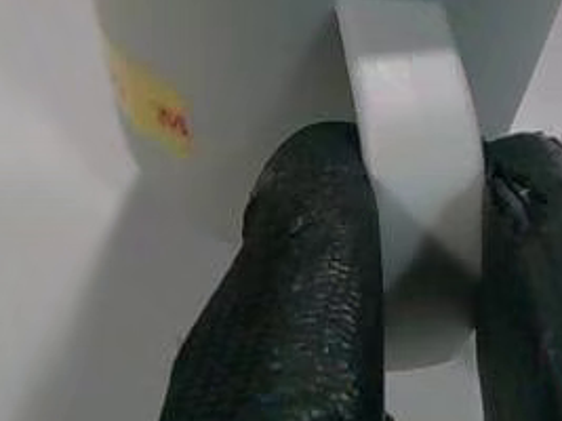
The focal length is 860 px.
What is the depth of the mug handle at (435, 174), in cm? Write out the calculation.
Real size ≈ 1.0 cm
Endpoints: (373, 183), (482, 168)
Apparent size = √((482 − 373)² + (183 − 168)²) = 110 px
Distance = focal length × real size ÷ apparent size = 860 × 1.0 ÷ 110 = 7.8 cm
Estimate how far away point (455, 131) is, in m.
0.081
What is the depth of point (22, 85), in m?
0.213
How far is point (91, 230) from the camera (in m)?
0.186
